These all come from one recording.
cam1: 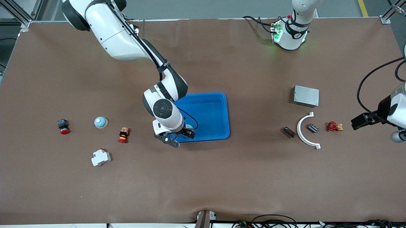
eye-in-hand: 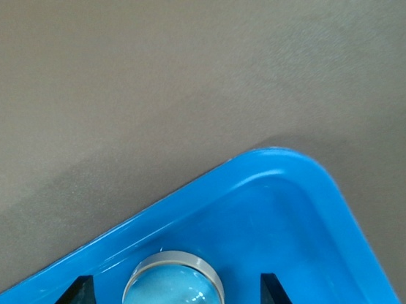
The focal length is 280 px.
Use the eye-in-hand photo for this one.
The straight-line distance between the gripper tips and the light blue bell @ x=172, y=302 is 1.6 centimeters.
